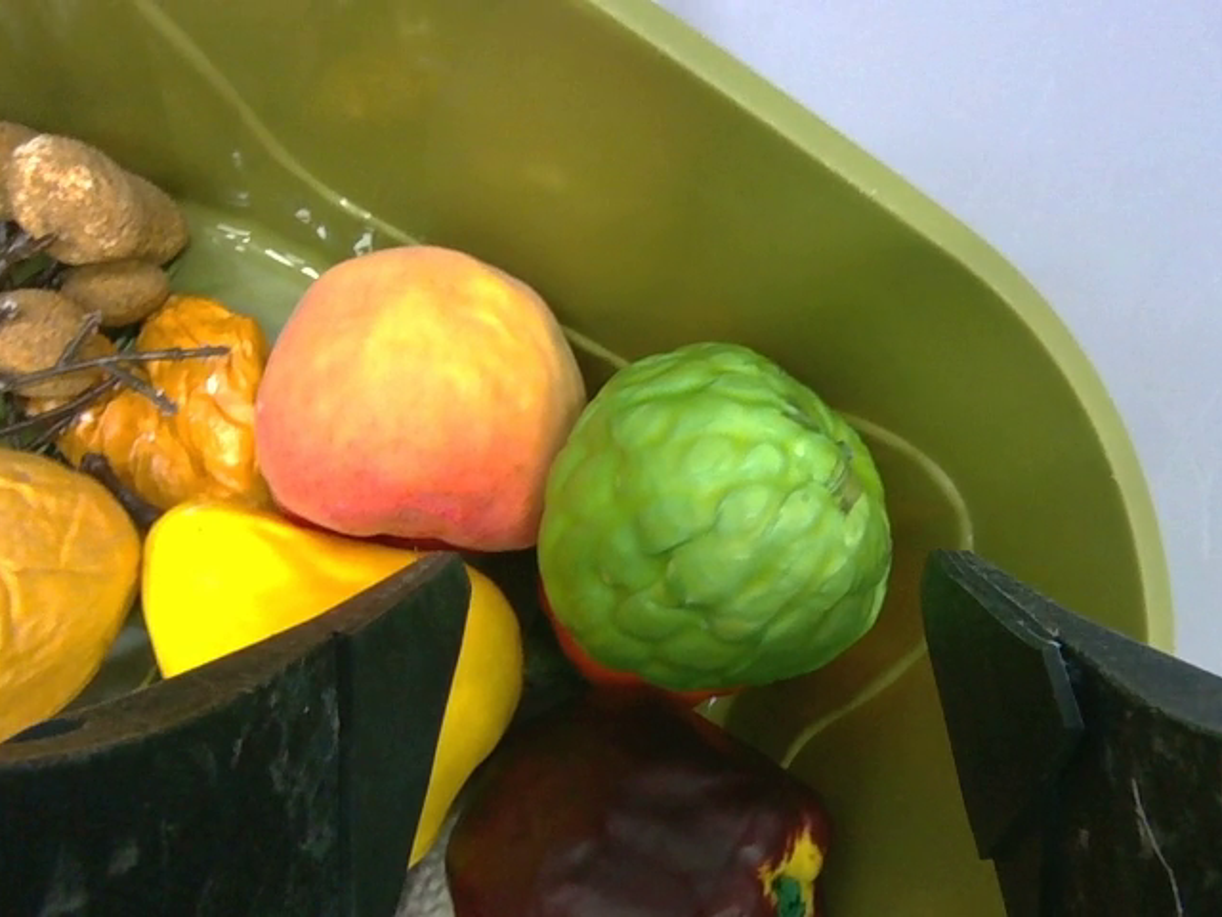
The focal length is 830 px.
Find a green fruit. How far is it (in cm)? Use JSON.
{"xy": [713, 543], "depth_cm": 14.2}
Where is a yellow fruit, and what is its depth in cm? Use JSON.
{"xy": [27, 533], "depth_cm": 15.1}
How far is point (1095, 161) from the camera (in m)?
0.209
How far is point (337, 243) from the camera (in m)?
0.215
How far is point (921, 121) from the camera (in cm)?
25.2
